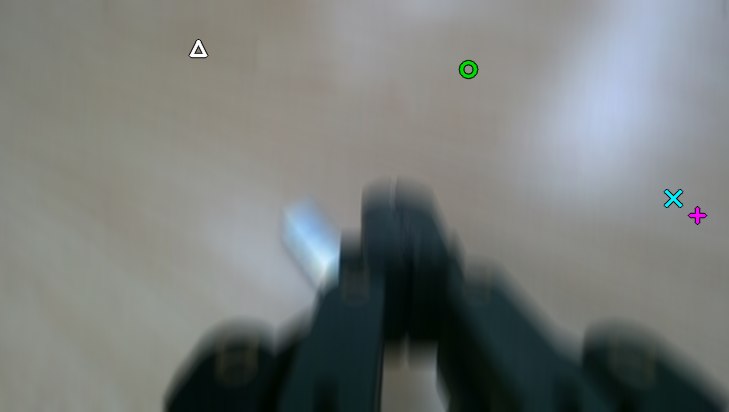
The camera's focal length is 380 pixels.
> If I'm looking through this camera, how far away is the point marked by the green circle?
18.7 cm
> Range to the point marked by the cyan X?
13.8 cm
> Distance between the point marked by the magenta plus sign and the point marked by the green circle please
11.2 cm
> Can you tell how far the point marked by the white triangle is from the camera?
21.1 cm
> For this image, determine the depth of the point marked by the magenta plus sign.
13.3 cm
